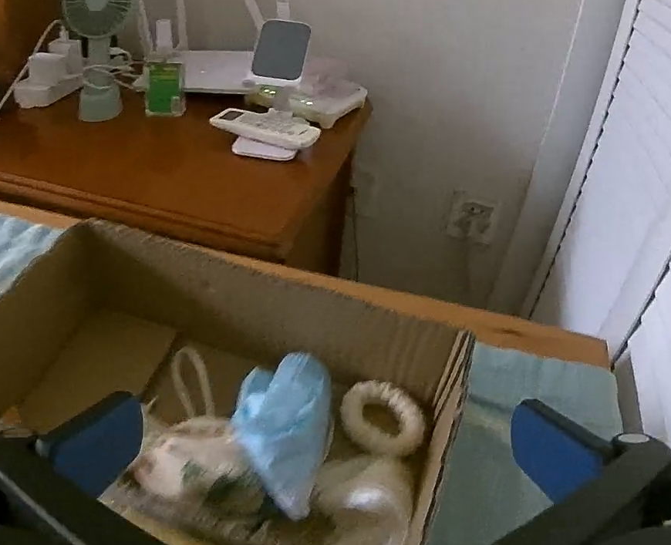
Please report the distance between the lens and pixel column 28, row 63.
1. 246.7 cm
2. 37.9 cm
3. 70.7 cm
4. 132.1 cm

3

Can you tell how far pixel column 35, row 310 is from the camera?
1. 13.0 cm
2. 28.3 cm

2

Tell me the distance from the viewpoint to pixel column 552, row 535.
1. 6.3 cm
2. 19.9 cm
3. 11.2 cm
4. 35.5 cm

1

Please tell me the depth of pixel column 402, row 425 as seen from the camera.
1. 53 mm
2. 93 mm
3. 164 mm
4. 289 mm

4

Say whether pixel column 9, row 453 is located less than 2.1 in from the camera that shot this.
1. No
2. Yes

1

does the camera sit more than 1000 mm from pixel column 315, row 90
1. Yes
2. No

2

